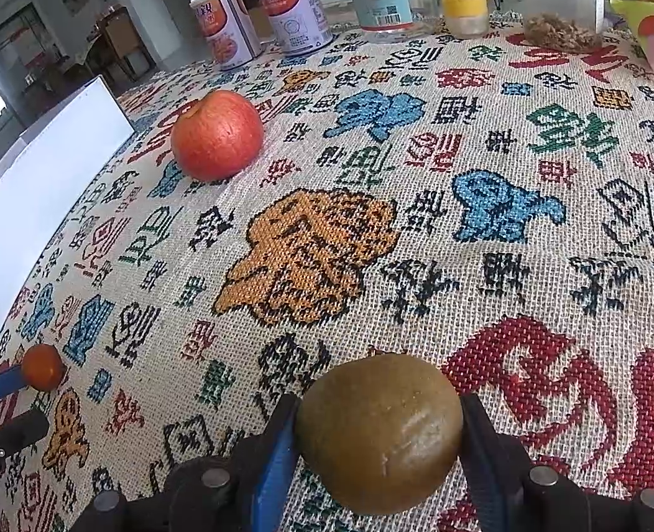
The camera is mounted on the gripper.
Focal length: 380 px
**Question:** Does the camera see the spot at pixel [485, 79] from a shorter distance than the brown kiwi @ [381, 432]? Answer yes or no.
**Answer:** no

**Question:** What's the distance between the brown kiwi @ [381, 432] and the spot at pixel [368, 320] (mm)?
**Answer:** ~74 millimeters

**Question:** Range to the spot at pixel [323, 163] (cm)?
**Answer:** ~23.6 centimeters

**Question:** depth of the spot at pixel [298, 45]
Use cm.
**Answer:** ~39.1 centimeters

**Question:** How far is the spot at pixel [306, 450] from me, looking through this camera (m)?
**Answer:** ~0.096 meters

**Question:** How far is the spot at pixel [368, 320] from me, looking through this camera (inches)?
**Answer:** ~6.2 inches

